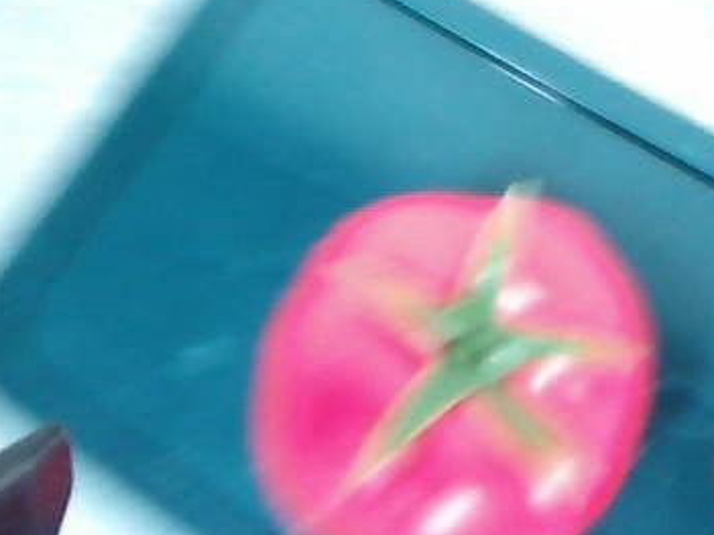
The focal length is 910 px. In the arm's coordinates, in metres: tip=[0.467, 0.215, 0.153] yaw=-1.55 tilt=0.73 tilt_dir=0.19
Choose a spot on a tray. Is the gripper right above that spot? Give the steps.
Tray: at (135, 255)
Where the gripper would land: (433, 480)
Gap right in the picture ~ -0.087 m
Gap up in the picture ~ 0.065 m
Picture right, in the arm's axes = (cos(yaw), sin(yaw)) = (cos(-1.55), sin(-1.55)) = (0.021, -1.000)
Picture up, in the arm's axes = (-sin(yaw), cos(yaw)) = (1.000, 0.021)
Move = gap right * picture right + gap up * picture up = -0.087 * (0.021, -1.000) + 0.065 * (1.000, 0.021) = (0.063, 0.088) m
Target = tip + move = (0.467, 0.215) + (0.063, 0.088) = (0.530, 0.303) m
Length of the move = sqrt(0.063**2 + 0.088**2) = 0.108 m
Lined up (within 0.02 m)? 0.108 >= 0.02, so no
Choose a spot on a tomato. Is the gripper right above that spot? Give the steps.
Tomato: at (452, 391)
Where the gripper would land: (433, 480)
Gap right in the picture ~ 0.004 m
Gap up in the picture ~ 0.015 m
Picture right, in the arm's axes = (cos(yaw), sin(yaw)) = (cos(-1.55), sin(-1.55)) = (0.021, -1.000)
Picture up, in the arm's axes = (-sin(yaw), cos(yaw)) = (1.000, 0.021)
Move = gap right * picture right + gap up * picture up = 0.004 * (0.021, -1.000) + 0.015 * (1.000, 0.021) = (0.015, -0.004) m
Target = tip + move = (0.467, 0.215) + (0.015, -0.004) = (0.482, 0.211) m
Length of the move = sqrt(0.015**2 + (-0.004)**2) = 0.016 m
Lined up (within 0.02 m)? 0.016 < 0.02, so yes
